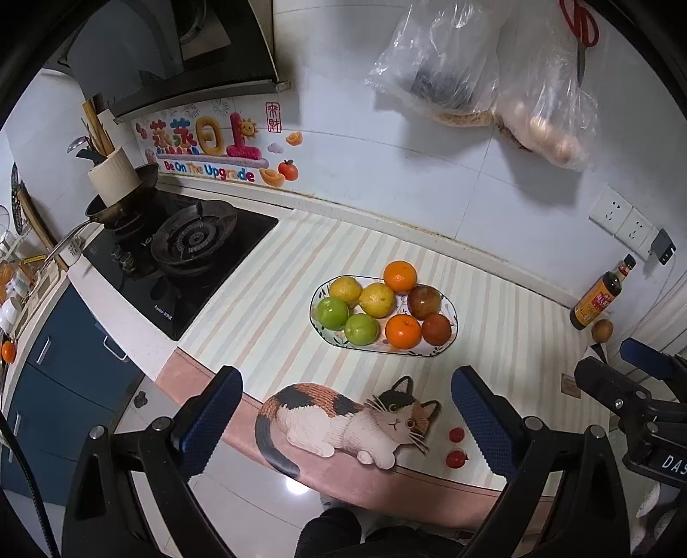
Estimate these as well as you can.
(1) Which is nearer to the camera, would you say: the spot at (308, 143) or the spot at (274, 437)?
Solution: spot at (274, 437)
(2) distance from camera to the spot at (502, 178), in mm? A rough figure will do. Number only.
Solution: 414
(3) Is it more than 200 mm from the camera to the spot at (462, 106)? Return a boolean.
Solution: True
